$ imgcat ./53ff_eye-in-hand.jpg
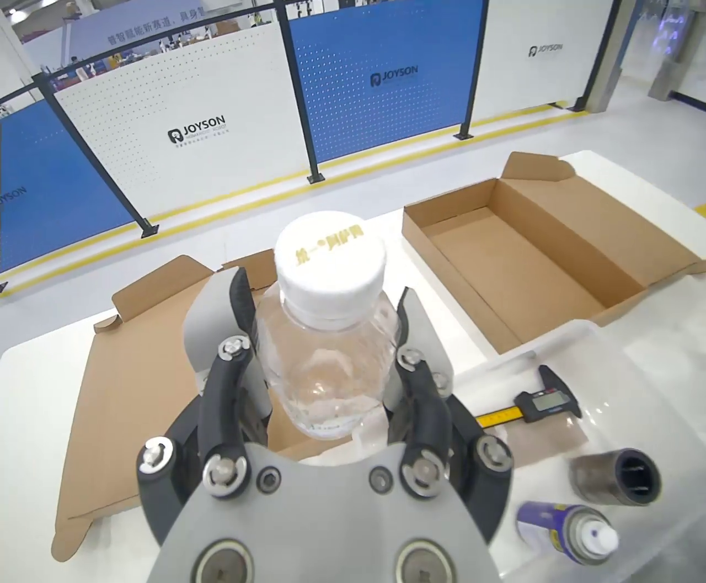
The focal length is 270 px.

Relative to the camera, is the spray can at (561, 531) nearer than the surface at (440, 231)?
yes
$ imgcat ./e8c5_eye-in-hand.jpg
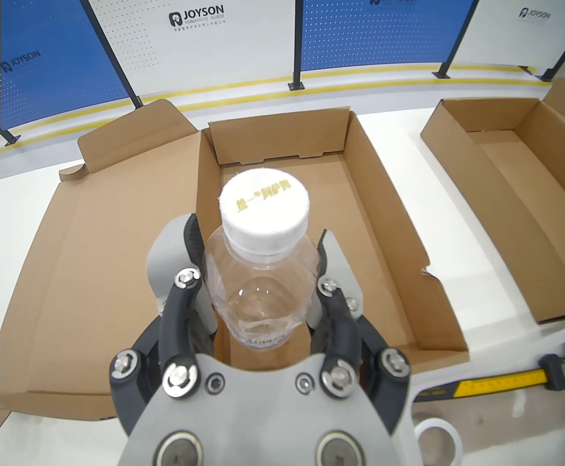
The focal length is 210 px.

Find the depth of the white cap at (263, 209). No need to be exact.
around 8 cm
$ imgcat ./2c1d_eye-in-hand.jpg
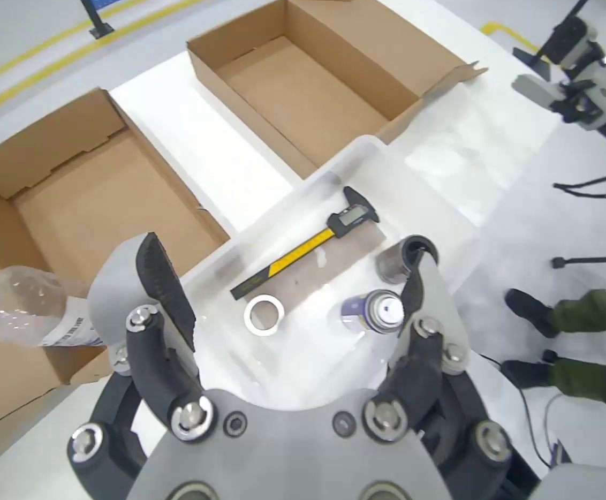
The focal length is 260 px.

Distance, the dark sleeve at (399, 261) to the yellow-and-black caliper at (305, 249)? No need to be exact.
around 12 cm
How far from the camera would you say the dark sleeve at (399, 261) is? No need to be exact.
around 30 cm
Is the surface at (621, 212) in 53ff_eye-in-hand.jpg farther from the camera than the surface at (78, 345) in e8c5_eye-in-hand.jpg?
yes
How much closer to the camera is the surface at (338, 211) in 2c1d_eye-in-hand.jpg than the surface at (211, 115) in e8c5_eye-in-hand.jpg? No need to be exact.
143 cm
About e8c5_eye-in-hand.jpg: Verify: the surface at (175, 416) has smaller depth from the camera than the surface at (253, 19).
yes
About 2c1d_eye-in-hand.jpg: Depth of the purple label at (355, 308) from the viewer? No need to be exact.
around 28 cm
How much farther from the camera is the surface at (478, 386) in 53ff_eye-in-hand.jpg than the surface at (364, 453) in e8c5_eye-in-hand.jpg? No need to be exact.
30 cm
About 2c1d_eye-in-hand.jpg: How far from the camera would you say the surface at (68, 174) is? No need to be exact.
around 36 cm
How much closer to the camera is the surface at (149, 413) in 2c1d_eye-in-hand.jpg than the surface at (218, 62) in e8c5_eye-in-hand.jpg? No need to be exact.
144 cm
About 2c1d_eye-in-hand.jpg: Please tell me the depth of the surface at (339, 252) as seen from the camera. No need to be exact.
around 37 cm
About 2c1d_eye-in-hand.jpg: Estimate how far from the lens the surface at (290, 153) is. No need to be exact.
around 36 cm
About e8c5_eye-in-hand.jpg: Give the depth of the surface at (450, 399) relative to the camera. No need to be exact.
around 18 cm
